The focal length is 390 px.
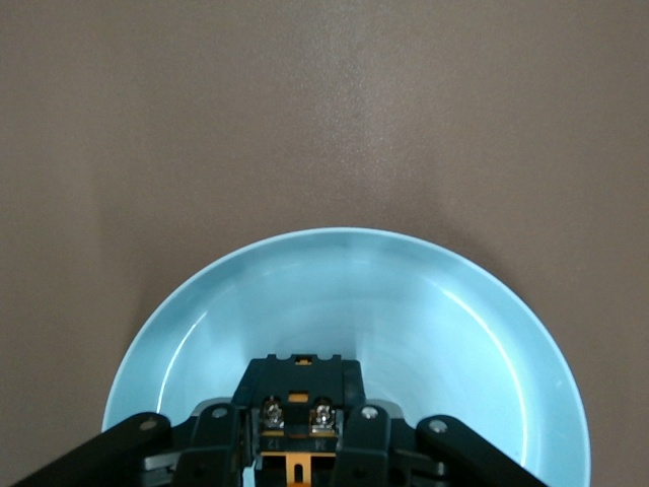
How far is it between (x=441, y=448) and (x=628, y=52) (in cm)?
16.6

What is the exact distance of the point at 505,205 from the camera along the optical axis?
0.160 meters

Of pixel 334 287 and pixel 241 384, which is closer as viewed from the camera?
pixel 241 384

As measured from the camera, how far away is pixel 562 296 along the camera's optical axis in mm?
163

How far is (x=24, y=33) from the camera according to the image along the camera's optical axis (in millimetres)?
157

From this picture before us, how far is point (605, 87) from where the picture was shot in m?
0.156

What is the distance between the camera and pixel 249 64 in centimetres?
15.7

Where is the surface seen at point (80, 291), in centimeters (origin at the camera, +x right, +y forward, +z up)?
(-10.5, 16.6, -1.9)

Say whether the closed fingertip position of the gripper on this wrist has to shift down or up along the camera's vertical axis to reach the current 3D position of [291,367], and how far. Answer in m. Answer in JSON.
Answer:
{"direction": "up", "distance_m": 0.020}

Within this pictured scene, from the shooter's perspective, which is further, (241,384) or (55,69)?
(55,69)

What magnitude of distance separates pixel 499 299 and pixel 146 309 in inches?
5.69

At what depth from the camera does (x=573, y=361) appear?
166 mm

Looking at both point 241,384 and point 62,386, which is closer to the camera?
point 241,384

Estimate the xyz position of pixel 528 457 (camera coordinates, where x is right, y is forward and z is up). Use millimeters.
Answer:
(82, 160, -86)

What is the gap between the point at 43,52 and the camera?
0.517ft

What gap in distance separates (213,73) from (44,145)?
77 mm

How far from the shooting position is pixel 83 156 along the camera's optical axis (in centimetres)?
16.1

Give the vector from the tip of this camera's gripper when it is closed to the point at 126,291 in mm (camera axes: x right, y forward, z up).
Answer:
(-75, 2, 44)

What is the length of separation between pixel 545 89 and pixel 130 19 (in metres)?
0.168

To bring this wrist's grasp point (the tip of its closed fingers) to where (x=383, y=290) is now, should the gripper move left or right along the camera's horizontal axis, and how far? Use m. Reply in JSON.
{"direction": "right", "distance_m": 0.033}

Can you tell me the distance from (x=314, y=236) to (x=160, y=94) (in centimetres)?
8.6

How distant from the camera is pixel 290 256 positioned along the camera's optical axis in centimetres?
15.3

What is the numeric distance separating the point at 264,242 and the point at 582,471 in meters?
0.149

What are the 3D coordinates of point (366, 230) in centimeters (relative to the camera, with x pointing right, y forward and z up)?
(1.4, 14.6, 0.6)

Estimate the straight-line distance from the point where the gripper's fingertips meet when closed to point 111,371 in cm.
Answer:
8.4
